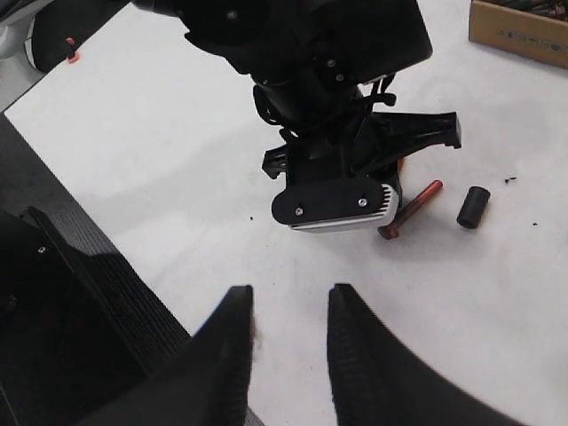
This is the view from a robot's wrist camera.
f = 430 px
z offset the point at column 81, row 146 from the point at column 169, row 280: 13 cm
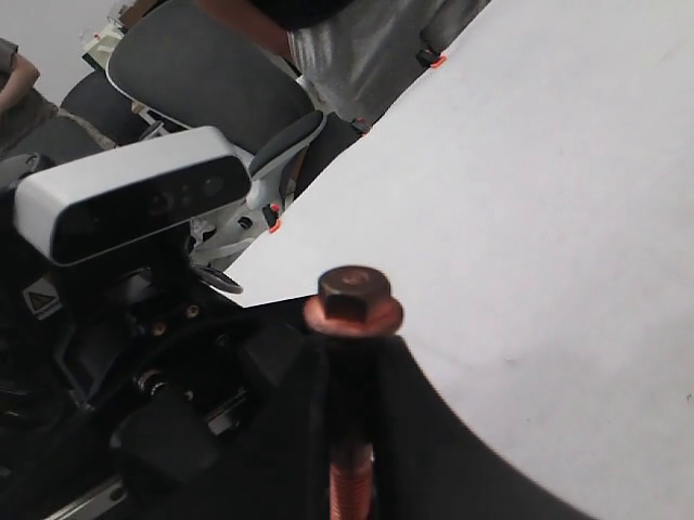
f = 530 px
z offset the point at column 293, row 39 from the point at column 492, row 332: 54 cm
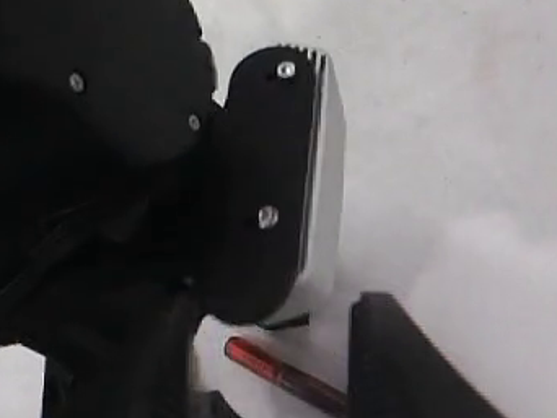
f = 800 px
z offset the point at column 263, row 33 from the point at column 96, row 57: 20 cm
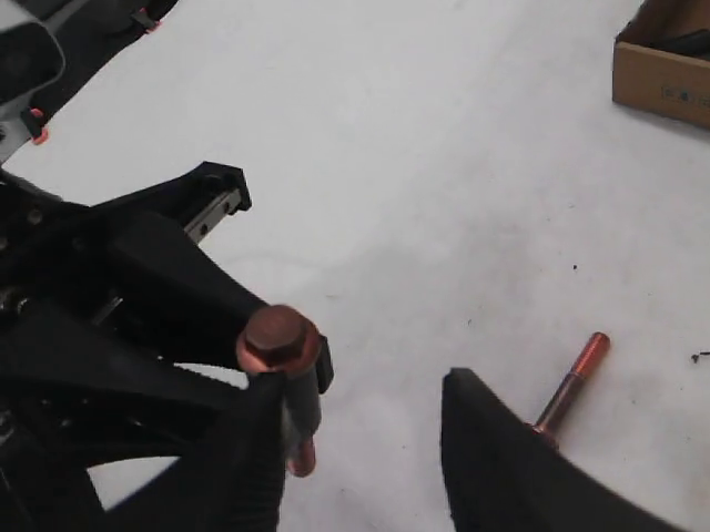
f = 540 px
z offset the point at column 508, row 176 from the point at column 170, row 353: 20 cm
